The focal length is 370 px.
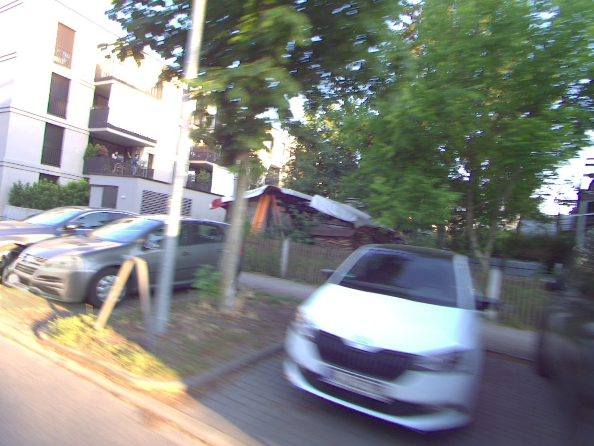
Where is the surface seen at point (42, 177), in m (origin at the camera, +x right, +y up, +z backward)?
(-15.17, 2.62, -21.83)

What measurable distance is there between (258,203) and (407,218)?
5983 mm

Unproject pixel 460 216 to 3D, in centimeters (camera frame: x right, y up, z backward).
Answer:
(574, 22, -1291)

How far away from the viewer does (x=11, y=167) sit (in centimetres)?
2021

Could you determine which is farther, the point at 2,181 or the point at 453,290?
the point at 2,181

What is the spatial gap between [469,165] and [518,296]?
5210mm

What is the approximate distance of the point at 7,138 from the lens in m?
20.0

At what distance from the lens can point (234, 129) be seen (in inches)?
210

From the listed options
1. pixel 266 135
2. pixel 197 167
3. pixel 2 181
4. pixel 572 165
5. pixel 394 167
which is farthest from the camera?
pixel 197 167

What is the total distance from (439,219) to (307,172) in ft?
40.6

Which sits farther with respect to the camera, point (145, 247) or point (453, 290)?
point (145, 247)

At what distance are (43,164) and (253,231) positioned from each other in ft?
53.3

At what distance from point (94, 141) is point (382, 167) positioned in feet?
78.1

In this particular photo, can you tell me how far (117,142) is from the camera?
1032 inches

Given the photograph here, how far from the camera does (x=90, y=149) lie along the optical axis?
23539 mm

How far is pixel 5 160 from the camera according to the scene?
1991 centimetres

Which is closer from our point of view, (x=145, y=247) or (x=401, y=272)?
(x=401, y=272)

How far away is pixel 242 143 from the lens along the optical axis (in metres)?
5.37

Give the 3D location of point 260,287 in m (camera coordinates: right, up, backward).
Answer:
(-0.86, -1.47, -8.56)

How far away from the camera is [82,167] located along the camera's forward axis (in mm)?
23616

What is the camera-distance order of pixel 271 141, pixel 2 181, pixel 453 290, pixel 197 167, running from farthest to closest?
pixel 197 167 > pixel 2 181 > pixel 271 141 > pixel 453 290

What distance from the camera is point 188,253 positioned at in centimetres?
675

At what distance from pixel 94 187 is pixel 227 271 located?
13.3m
